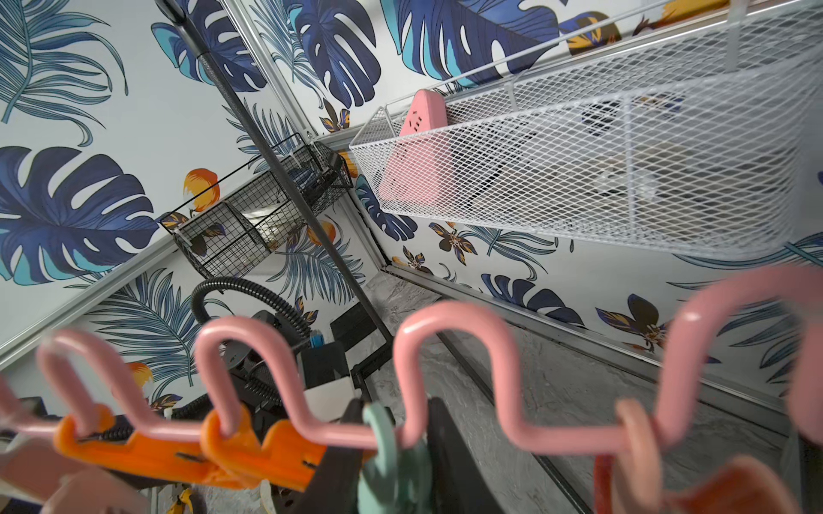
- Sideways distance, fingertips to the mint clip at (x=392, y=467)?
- 2 millimeters to the left
